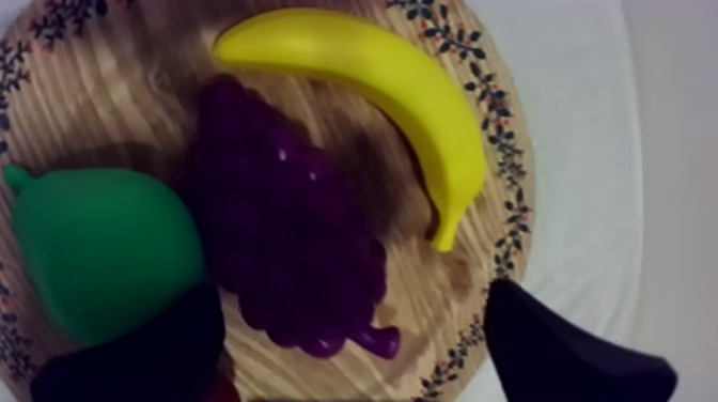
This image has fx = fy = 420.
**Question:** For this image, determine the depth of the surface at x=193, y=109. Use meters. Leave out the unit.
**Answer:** 0.124

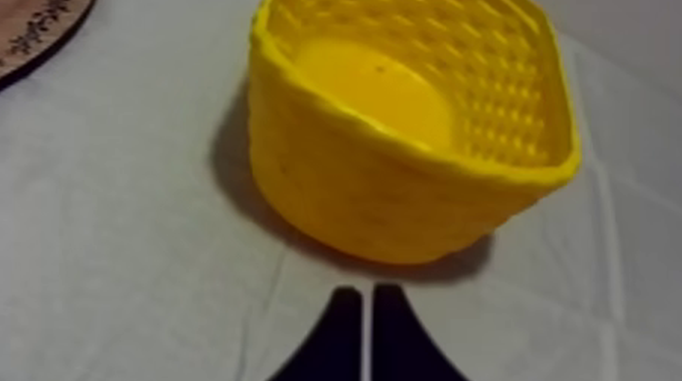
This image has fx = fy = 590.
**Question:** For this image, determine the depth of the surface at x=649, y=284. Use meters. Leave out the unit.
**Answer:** 0.385

